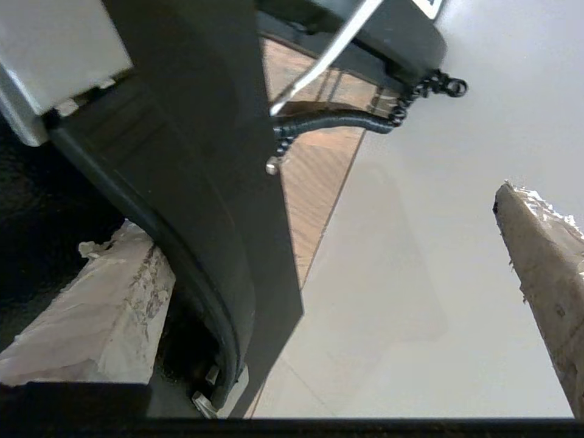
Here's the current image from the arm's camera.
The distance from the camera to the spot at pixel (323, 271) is 44.3 centimeters.
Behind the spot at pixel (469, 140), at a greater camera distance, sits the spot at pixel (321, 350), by 12.0 centimeters.
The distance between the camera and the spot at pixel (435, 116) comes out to 34.9 centimeters.
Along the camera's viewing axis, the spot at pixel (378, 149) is 39.1 centimeters out.
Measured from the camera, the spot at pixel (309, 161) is 42.0 centimeters away.
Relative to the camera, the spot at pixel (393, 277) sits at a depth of 38.3 centimeters.
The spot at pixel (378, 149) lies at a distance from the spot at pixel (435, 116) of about 6.5 centimeters.
